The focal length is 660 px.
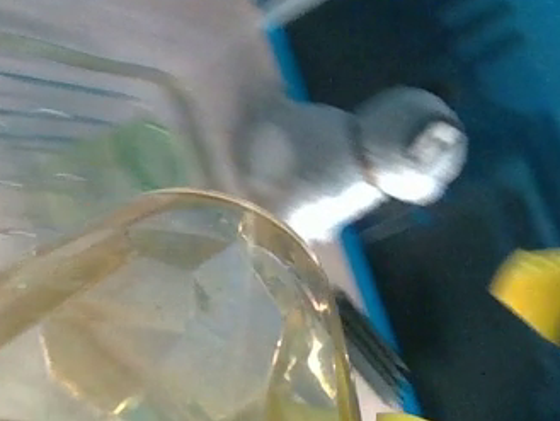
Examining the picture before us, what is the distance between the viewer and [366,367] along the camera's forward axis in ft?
2.464

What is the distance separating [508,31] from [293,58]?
1.014 ft

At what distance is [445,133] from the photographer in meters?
0.622

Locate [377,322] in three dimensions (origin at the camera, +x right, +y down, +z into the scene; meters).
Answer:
(0.129, 0.148, 0.871)

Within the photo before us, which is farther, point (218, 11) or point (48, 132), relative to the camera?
point (218, 11)

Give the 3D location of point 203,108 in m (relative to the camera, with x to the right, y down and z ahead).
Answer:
(-0.079, -0.108, 0.713)

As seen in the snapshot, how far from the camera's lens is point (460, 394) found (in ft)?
2.706

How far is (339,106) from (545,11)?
0.297 metres

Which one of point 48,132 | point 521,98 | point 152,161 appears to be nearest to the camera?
point 152,161

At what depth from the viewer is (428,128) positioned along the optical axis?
624 mm

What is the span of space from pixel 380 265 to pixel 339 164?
0.252m

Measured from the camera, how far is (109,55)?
0.620 meters

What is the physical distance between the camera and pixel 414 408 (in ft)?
2.795

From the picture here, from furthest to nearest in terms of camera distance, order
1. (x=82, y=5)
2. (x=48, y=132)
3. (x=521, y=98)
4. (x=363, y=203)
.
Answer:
1. (x=521, y=98)
2. (x=363, y=203)
3. (x=82, y=5)
4. (x=48, y=132)

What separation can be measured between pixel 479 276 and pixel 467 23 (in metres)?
0.321

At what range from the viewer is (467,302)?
32.25 inches

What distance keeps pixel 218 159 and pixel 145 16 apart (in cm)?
16.3

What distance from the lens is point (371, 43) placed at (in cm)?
89.1

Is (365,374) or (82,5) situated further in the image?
(365,374)

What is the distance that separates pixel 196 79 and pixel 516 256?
430 mm

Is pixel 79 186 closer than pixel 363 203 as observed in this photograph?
Yes

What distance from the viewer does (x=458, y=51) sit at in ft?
2.704

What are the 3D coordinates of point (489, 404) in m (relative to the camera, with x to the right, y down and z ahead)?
(0.261, 0.242, 0.804)
